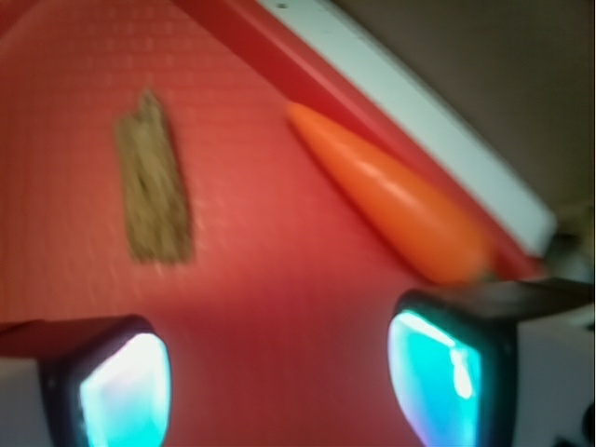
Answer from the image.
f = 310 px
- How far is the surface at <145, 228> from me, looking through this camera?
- That's 11.9cm.
